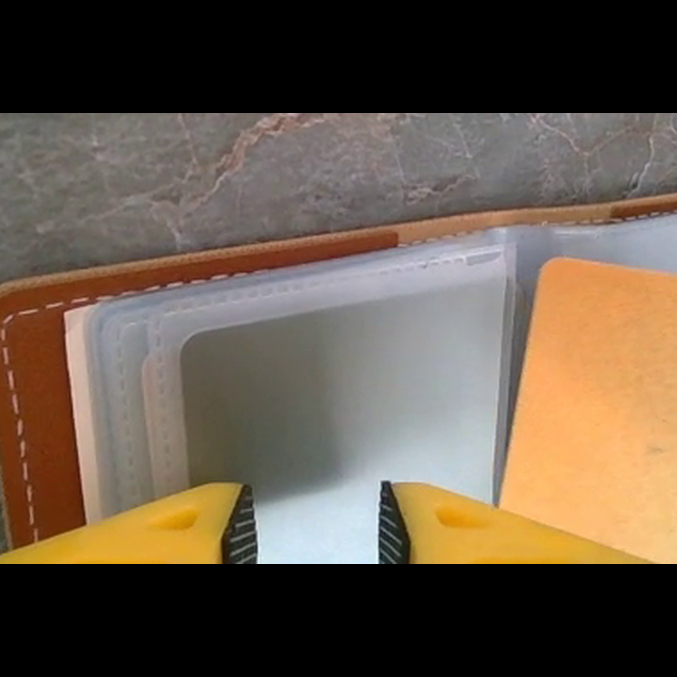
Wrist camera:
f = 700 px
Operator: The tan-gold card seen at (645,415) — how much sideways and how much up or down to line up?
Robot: 4.6 centimeters to the right, 1.0 centimeters up
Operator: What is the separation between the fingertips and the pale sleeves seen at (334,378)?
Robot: 1.9 centimeters
